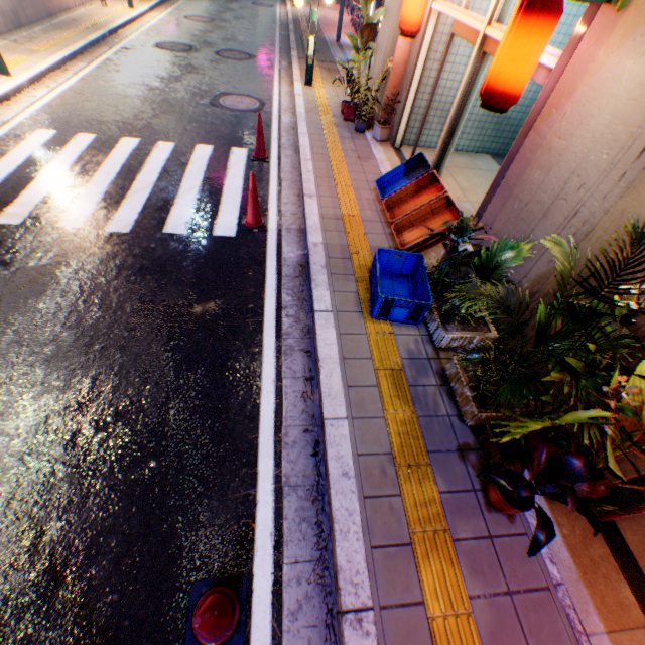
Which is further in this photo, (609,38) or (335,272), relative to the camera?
(335,272)

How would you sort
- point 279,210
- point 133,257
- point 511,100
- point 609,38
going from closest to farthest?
1. point 609,38
2. point 511,100
3. point 133,257
4. point 279,210

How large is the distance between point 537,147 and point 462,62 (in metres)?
4.81

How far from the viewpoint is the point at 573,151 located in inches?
116

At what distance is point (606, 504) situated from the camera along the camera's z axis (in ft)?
8.21

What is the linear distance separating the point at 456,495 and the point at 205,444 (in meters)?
2.28

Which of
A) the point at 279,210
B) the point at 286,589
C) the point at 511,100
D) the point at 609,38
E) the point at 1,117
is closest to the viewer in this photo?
the point at 286,589

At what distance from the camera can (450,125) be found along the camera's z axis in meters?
5.13

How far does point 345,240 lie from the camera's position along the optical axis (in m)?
4.98

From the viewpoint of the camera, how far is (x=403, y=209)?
17.9 feet

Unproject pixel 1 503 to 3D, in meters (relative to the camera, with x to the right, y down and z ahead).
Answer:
(-2.51, 1.41, 2.52)

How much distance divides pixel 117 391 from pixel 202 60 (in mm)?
12437

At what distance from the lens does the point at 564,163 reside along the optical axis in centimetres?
303

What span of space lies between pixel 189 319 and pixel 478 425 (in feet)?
11.2

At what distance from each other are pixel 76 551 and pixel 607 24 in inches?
232

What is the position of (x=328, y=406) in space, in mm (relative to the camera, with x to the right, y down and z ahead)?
(54, 827, 3168)

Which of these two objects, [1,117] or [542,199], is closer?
[542,199]

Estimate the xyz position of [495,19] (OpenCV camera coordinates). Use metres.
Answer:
(2.23, -3.90, 4.16)

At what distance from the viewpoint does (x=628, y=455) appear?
2441 millimetres

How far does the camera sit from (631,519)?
9.34ft

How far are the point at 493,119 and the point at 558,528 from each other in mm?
8234

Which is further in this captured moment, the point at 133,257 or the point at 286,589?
the point at 133,257

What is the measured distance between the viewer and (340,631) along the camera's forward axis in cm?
222
